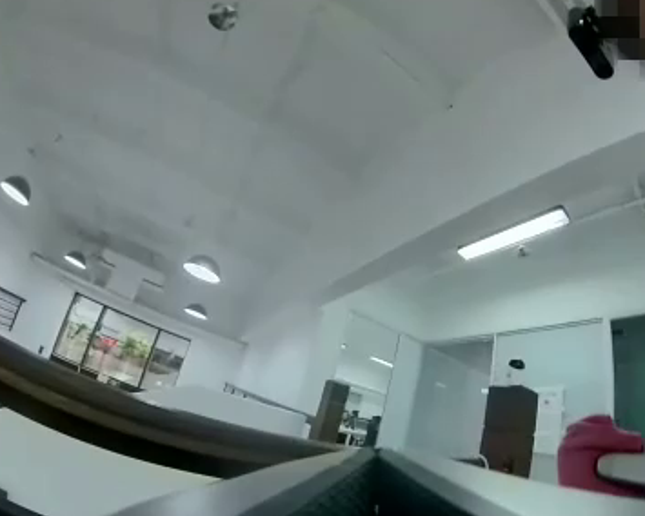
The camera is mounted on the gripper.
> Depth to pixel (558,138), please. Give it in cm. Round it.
88
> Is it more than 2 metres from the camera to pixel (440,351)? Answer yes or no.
yes
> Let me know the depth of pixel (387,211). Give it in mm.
1983
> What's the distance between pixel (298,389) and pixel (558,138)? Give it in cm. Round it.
283
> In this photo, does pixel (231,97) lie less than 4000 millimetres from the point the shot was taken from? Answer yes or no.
yes
